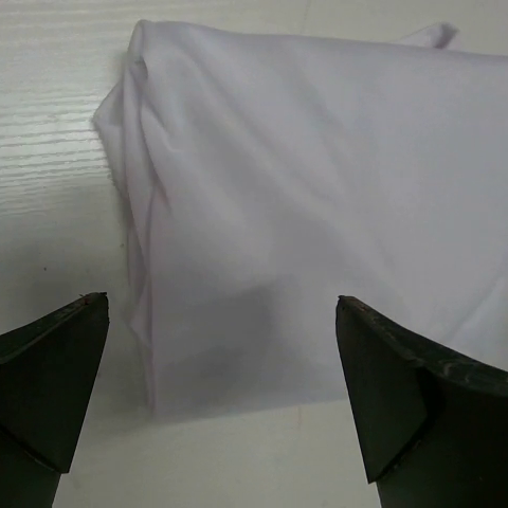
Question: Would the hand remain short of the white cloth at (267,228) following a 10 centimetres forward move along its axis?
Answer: Nope.

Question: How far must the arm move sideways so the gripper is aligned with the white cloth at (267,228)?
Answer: 22 millimetres to the right.

